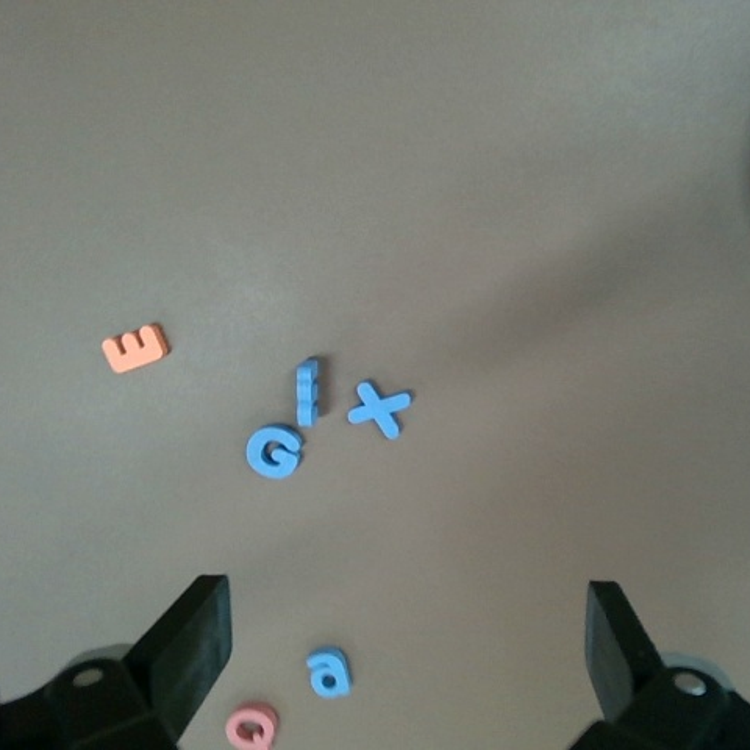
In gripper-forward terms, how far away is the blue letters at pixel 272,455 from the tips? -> It's 19.9 cm.
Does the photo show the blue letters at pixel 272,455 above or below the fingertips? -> In the photo, the blue letters at pixel 272,455 is above the fingertips.
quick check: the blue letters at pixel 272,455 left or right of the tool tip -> Hmm, left.
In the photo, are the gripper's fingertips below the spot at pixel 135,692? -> No.
